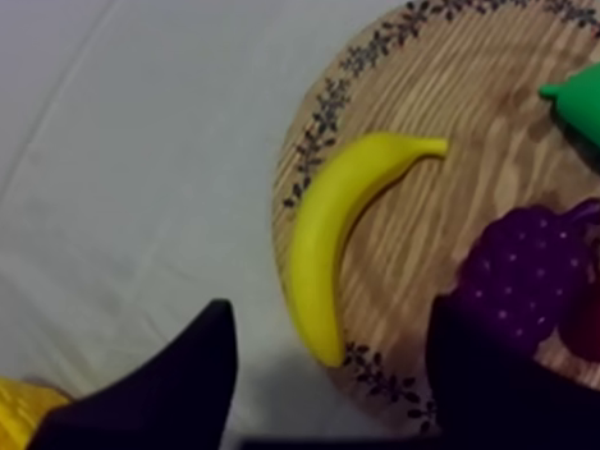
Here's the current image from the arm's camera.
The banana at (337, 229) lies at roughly 290 millimetres from the camera.
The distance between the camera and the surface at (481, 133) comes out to 307 millimetres.
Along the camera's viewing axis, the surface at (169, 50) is 409 millimetres out.
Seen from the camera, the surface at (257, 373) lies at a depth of 331 millimetres.
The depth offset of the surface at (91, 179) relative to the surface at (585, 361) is 154 millimetres.
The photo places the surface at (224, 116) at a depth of 377 millimetres.
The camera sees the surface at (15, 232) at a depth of 439 millimetres.
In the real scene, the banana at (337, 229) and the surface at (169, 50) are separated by 241 millimetres, point to point.
